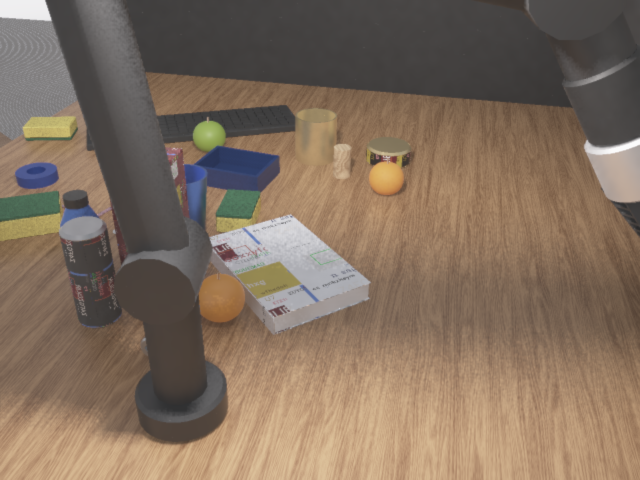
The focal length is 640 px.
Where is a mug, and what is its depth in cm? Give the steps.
Pixel: (315, 136)
Edges: (296, 137), (335, 137)
Span in pixels = 335 - 296 = 39 px
Physical span ≈ 7.3 cm
Distance = focal length * physical span / span in pixels = 640 * 7.3 / 39 = 119.8 cm
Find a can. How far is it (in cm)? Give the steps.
Pixel: (90, 271)
Edges: (80, 217), (102, 327)
Span in pixels = sqrt((102 - 80)^2 + (327 - 217)^2) = 112 px
Physical span ≈ 14.0 cm
Distance = focal length * physical span / span in pixels = 640 * 14.0 / 112 = 80.0 cm
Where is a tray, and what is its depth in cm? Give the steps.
Pixel: (241, 165)
Edges: (194, 163), (276, 176)
Span in pixels = sqrt((276 - 194)^2 + (176 - 163)^2) = 83 px
Physical span ≈ 14.6 cm
Distance = focal length * physical span / span in pixels = 640 * 14.6 / 83 = 112.6 cm
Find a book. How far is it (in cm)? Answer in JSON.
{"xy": [287, 272], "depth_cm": 86.1}
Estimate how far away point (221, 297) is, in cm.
77.7
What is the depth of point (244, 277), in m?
0.85
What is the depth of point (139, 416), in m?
0.65
